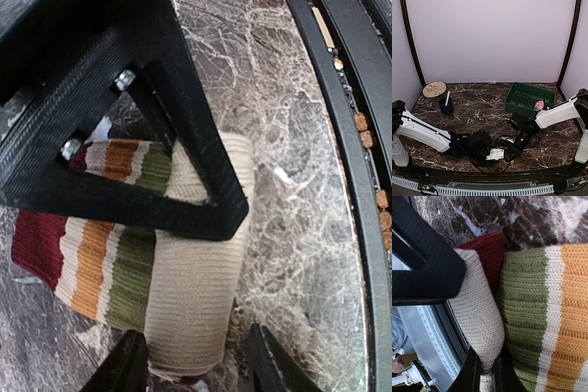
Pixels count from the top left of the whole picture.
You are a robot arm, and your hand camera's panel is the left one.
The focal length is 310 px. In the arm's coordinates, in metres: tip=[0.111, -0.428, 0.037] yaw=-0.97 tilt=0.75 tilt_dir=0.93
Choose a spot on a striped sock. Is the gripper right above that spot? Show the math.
Striped sock: at (189, 276)
Where the gripper would land: (201, 334)
Error right in the picture ≈ -0.004 m
Error up in the picture ≈ 0.021 m
Picture right, in the arm's axes = (cos(yaw), sin(yaw)) = (cos(-0.97), sin(-0.97)) = (0.565, -0.825)
Picture up, in the arm's axes = (-sin(yaw), cos(yaw)) = (0.825, 0.565)
Move = error right × picture right + error up × picture up = -0.004 × (0.565, -0.825) + 0.021 × (0.825, 0.565) = (0.015, 0.015) m
Target = tip + move = (0.111, -0.428) + (0.015, 0.015) = (0.126, -0.413) m
Distance to move = √(0.015² + 0.015²) = 0.021 m
Lined up (within 0.02 m)? 0.021 ≥ 0.02, so no
